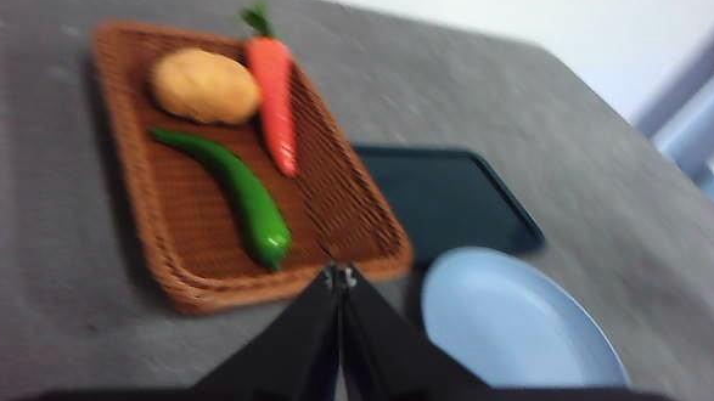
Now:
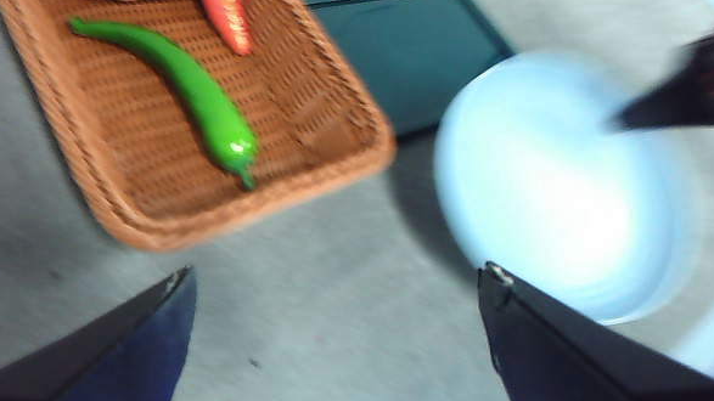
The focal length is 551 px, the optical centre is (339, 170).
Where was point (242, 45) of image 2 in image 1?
[290, 169]
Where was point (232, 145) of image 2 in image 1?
[270, 239]
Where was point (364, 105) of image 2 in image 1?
[392, 223]
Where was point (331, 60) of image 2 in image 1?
[368, 185]
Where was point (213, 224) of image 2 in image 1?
[246, 289]
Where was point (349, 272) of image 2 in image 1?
hidden
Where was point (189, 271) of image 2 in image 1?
on the gripper
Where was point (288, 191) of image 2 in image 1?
hidden
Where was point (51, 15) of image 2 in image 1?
[138, 123]
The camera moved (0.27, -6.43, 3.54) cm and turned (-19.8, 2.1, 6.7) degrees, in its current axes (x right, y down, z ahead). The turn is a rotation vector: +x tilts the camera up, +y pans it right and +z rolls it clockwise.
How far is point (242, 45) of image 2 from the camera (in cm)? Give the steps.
Same point in image 1: (290, 169)
Lens distortion: small
Corrected for the turn = (290, 169) rotated by (19.8, -2.1, -6.7) degrees = (254, -22)
Shift in y = -22 - 45 = -67 px
Pixels from centre = -22 - 170 = -192 px
Depth = (focal length * move down - pixels from centre * move ahead) / shift = (551 * (-6.43) - (-192) * 3.54) / (-67) = (-3542.93 - (-679.68)) / (-67) = -2863.25 / (-67) = 42.7 cm
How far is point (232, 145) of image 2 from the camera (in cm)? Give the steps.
Same point in image 1: (270, 239)
Lens distortion: small
Corrected for the turn = (270, 239) rotated by (19.8, -2.1, -6.7) degrees = (245, 56)
Shift in y = 56 - 145 = -89 px
Pixels from centre = 56 - 170 = -114 px
Depth = (focal length * move down - pixels from centre * move ahead) / shift = (551 * (-6.43) - (-114) * 3.54) / (-89) = (-3542.93 - (-403.56)) / (-89) = -3139.37 / (-89) = 35.3 cm
